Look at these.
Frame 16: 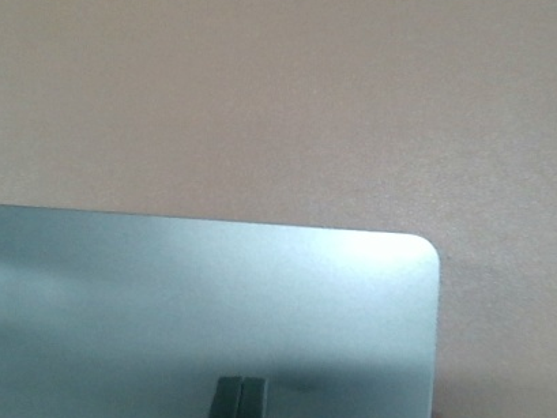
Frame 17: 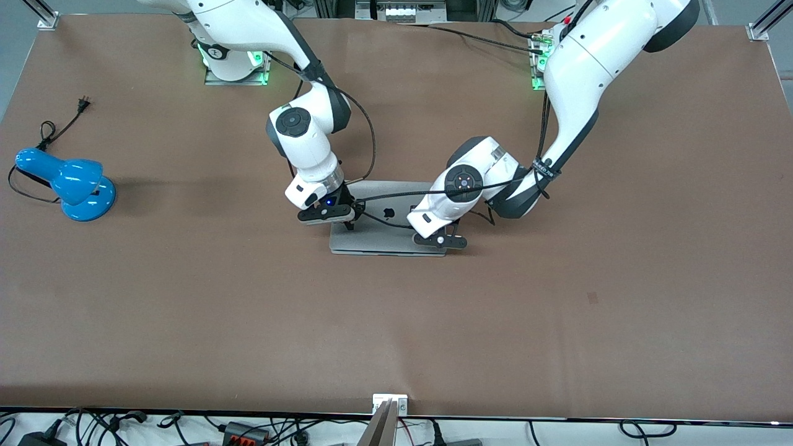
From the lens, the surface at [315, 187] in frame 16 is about 213 millimetres away.
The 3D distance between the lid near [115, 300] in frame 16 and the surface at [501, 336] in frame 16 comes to 148 millimetres.
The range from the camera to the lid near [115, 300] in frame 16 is 210 millimetres.
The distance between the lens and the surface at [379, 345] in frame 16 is 188 millimetres.
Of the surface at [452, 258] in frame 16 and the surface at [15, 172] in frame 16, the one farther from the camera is the surface at [15, 172] in frame 16.
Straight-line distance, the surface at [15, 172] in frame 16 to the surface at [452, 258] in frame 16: 193 millimetres.
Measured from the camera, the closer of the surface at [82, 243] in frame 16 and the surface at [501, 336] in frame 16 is the surface at [501, 336] in frame 16.
